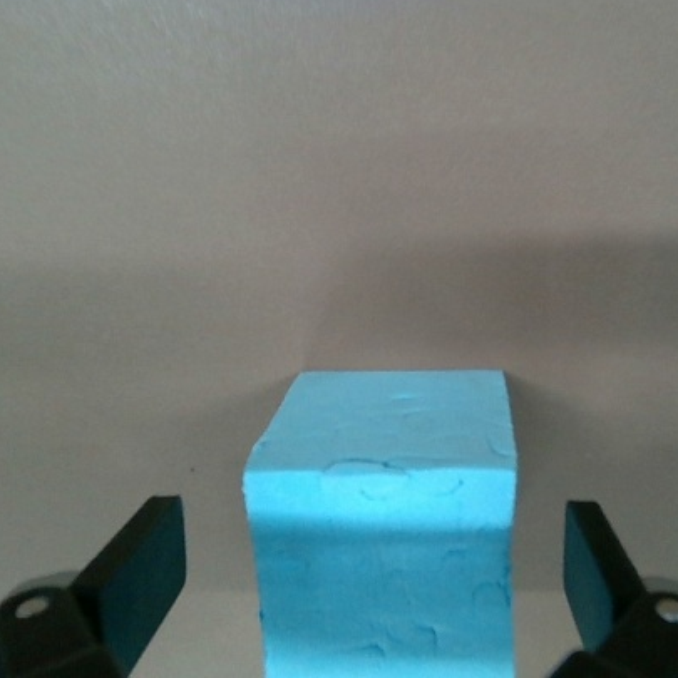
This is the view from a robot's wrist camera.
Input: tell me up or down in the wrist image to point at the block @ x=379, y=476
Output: Up
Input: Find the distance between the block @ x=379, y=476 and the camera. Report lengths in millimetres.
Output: 134 mm
